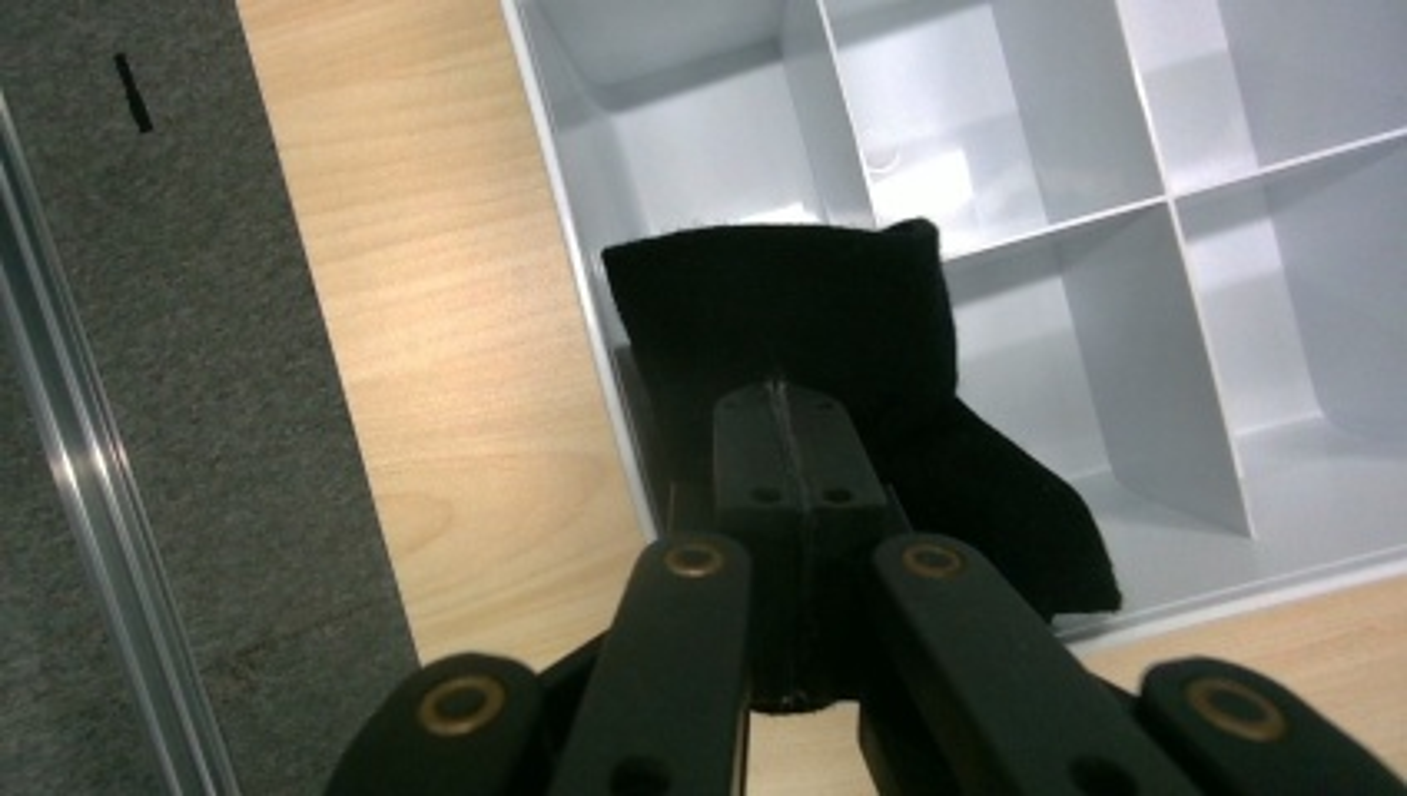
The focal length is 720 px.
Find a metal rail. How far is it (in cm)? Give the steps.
Location: (101, 499)
Edge pixels: (50, 467), (119, 444)
Span in pixels = sqrt((119 - 50)^2 + (467 - 444)^2) = 73 px
True span ≈ 9.1 cm
Depth = focal length * true span / span in pixels = 720 * 9.1 / 73 = 89.8 cm
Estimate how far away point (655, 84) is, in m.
0.21
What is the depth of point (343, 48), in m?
0.21
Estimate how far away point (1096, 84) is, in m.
0.17
